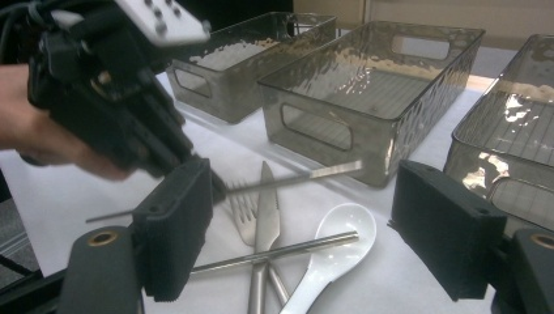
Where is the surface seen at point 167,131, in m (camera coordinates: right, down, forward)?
(-0.076, -0.018, 0.200)

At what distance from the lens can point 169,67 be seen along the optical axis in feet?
1.36

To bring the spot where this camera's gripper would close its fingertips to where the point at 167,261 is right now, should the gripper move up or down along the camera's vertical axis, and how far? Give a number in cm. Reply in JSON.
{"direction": "down", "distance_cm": 1.8}

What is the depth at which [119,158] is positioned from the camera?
0.16 meters

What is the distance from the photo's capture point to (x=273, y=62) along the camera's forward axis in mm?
396

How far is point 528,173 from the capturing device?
0.17 meters

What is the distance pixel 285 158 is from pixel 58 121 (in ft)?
0.69

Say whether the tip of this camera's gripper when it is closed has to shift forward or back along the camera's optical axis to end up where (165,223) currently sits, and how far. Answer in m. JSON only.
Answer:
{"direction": "back", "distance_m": 0.049}

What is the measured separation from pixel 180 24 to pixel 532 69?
415 mm

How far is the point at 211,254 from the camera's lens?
0.23 metres

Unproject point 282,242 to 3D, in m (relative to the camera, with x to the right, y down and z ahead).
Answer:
(0.005, 0.070, 0.231)

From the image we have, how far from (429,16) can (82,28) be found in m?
1.47

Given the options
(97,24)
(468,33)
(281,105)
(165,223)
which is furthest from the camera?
(468,33)

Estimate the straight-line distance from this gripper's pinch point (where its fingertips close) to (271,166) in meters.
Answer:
0.20

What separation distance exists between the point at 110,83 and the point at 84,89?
1.8 cm

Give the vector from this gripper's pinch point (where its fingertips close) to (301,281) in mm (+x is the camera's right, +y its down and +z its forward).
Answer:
(7, 76, 75)

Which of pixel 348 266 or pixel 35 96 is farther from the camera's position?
pixel 348 266

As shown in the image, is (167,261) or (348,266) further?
(348,266)

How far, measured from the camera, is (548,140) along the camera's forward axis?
295 millimetres

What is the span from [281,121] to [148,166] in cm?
16.1

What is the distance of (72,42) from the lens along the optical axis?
14.9 centimetres

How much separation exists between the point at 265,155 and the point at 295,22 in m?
0.33

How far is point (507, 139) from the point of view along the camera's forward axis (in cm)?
30.3

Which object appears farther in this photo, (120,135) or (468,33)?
(468,33)

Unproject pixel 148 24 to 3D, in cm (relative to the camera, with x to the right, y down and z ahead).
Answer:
(-6.8, -7.0, 14.9)

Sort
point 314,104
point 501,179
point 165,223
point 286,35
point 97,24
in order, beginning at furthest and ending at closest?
point 286,35 > point 314,104 > point 501,179 > point 97,24 > point 165,223

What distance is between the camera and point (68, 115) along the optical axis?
153mm
